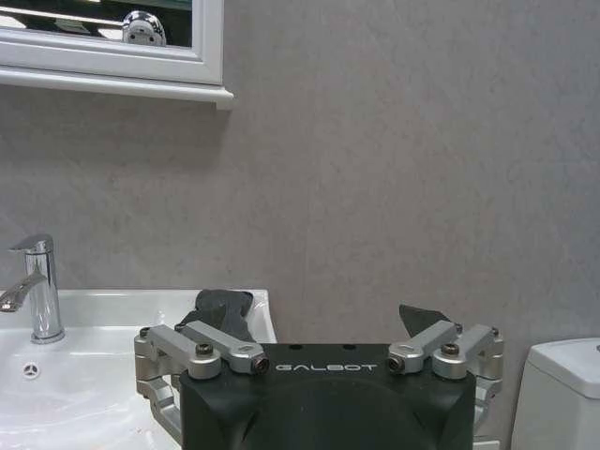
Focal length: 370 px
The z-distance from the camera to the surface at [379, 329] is 85.6 cm.
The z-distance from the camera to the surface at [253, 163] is 73.4 cm.
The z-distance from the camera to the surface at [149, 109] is 68.0 cm.
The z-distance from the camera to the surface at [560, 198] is 88.2 cm.
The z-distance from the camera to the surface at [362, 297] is 83.3 cm.
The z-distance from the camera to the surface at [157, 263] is 73.4 cm.
